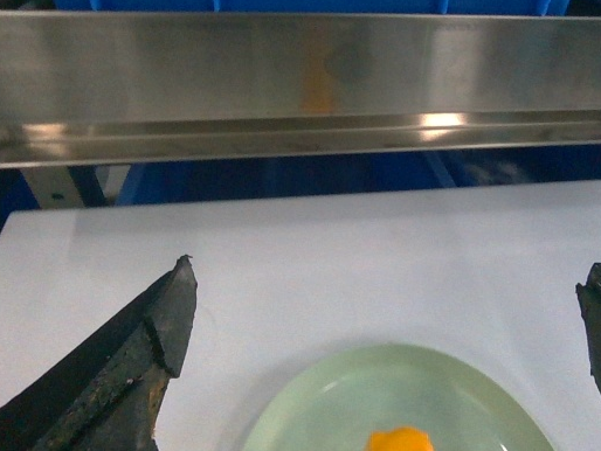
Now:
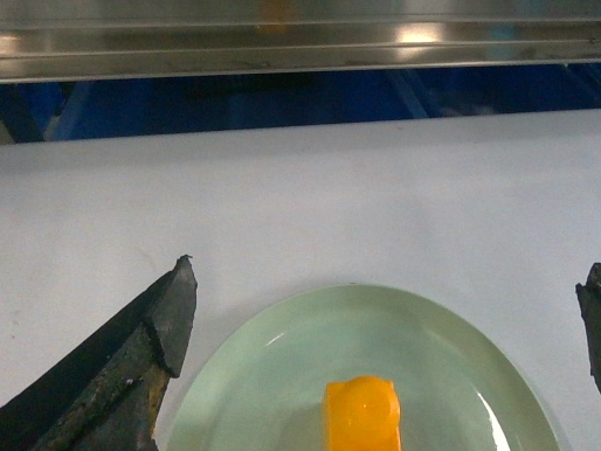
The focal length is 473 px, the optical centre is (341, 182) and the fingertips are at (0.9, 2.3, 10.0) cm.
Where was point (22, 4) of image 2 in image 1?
[84, 104]
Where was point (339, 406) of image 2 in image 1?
out of view
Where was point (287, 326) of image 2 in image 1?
[331, 381]
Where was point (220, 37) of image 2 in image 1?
[269, 124]
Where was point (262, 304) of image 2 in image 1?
[309, 360]
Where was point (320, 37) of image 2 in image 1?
[361, 124]
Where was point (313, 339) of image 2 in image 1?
[356, 393]
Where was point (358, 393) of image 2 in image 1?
[397, 443]
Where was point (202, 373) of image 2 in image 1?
[259, 421]
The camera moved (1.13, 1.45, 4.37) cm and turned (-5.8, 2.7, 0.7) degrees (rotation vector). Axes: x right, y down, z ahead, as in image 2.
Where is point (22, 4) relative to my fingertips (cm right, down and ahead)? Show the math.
Match in image 1: (84, 104)
Lens distortion: small
With the camera's turn undone = (84, 104) rotated by (5.8, -2.7, -0.7) degrees = (47, 54)
Parallax in y = 54 − 4 = 50 px
Pixels from centre = 54 − 182 = -128 px
Depth = (focal length × move down − pixels from centre × move ahead) / parallax = (473 × 1.45 − (-128) × 4.37) / 50 = (685.85 − (-559.36)) / 50 = 1245.21 / 50 = 24.9 cm
Right of the camera ≈ -16.9 cm
Down from the camera ≈ -9.5 cm
Offset = (right, down, depth) − fingertips = (-16.9, -9.5, 24.9) − (0.9, 2.3, 10.0) = (-17.8, -11.8, 14.9) cm
Between the fingers? no
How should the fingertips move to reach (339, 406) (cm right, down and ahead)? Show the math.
Match in image 1: out of view, so can't triangulate
Depth by eye ≈ 19.3 cm
Right of the camera = (x − centre x) × depth / focal length = (339 − 341) × 19.3 / 473 = -0.1 cm
Down from the camera = (y − centre y) × depth / focal length = (406 − 182) × 19.3 / 473 = 9.1 cm
Offset = (right, down, depth) − fingertips = (-0.1, 9.1, 19.3) − (0.9, 2.3, 10.0) = (-1.0, 6.8, 9.3) cm
Between the fingers? no
